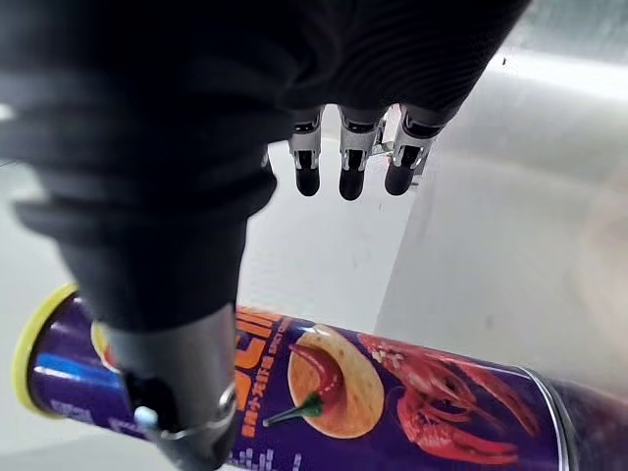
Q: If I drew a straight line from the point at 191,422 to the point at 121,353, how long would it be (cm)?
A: 2.7
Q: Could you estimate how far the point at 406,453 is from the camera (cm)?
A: 10.2
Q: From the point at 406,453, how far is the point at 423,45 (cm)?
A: 12.2
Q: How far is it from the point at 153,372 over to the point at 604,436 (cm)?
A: 15.5
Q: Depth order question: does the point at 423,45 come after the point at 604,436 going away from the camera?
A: no
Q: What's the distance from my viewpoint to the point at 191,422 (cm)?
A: 7.7
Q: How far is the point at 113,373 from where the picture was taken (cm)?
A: 11.5
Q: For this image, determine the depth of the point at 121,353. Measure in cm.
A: 6.7
